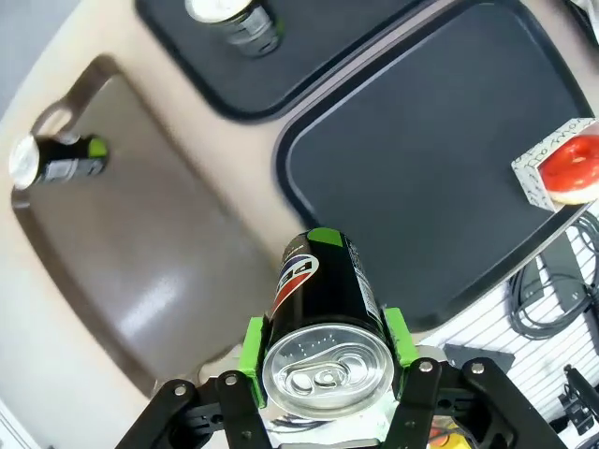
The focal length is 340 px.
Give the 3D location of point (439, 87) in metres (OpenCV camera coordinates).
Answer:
(0.138, -0.140, 0.296)

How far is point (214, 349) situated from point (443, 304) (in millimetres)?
278

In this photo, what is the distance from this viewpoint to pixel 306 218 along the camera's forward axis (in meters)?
0.342

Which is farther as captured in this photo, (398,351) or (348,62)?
(348,62)

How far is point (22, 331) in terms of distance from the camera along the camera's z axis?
46.9cm

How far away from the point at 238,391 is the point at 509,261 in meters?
0.337

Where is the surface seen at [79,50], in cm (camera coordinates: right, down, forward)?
(-29.0, -23.5, 33.3)

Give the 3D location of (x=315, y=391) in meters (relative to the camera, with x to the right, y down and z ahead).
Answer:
(0.006, 0.065, 0.126)

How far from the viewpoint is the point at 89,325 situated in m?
0.400

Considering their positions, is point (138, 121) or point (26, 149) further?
point (138, 121)

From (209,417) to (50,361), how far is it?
598 millimetres

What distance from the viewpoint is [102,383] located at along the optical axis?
0.457 m

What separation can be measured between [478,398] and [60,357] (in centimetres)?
63.2

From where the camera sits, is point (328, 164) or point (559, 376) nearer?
point (328, 164)

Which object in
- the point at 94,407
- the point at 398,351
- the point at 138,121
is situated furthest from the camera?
the point at 94,407

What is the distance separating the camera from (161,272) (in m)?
0.381

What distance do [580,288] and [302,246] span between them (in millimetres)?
567

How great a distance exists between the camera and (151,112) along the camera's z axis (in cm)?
33.9

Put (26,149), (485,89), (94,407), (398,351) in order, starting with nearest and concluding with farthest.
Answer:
(398,351)
(26,149)
(485,89)
(94,407)

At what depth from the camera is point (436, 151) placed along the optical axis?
1.023 ft

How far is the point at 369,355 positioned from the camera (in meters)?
0.123

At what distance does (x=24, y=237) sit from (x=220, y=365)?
370mm

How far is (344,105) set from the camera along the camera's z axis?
0.314m
